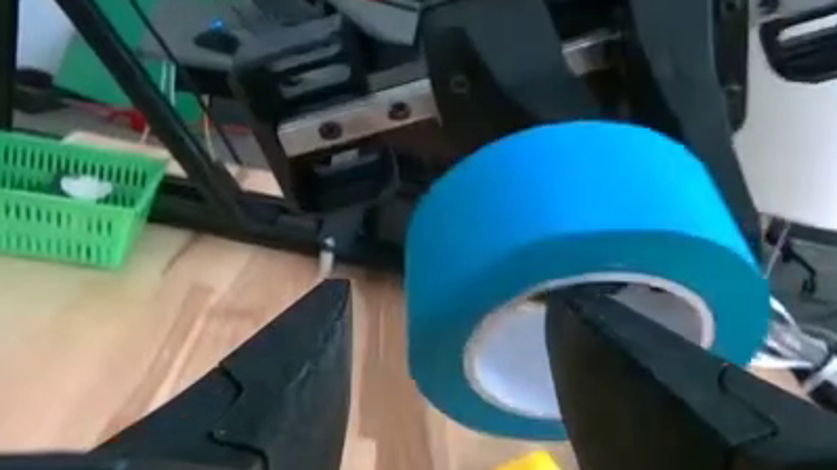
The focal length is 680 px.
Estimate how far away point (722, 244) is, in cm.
10.1
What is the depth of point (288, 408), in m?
0.066
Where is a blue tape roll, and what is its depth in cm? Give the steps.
Location: (580, 200)
Opposite edges: (409, 339), (727, 208)
Apparent size = √((727 - 409)² + (339 - 208)²) = 344 px
True size ≈ 5.5 cm
Distance from the camera = focal length × true size / apparent size = 680 × 5.5 / 344 = 10.9 cm
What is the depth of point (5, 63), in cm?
56.7
